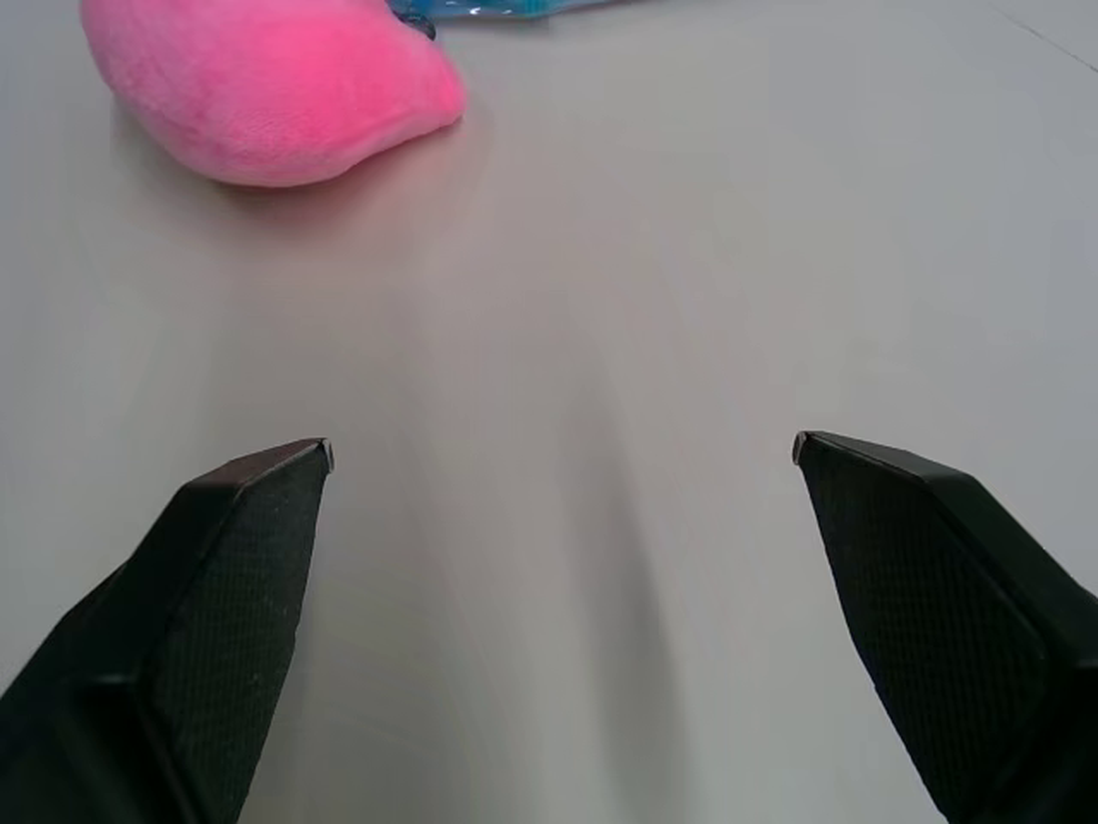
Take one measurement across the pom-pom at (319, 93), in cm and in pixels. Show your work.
True span ≈ 9.5 cm
Endpoints: (115, 93), (464, 93)
Span in pixels = 464 - 115 = 349 px
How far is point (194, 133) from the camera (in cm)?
16.4
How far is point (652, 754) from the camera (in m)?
0.143
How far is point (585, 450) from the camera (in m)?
0.175
